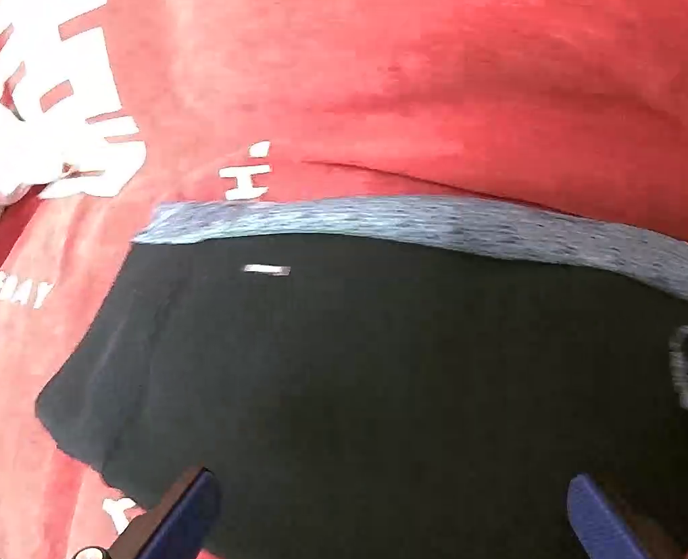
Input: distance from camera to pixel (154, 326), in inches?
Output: It's about 9.1 inches away.
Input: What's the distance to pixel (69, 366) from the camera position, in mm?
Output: Pixel (69, 366) sits about 238 millimetres away.
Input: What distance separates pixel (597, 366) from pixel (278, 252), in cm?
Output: I'd say 17.0 centimetres.
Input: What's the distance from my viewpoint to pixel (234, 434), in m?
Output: It's 0.178 metres away.
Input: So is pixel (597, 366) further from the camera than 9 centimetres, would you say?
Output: Yes
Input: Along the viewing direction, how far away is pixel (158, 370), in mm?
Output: Roughly 213 millimetres from the viewpoint.
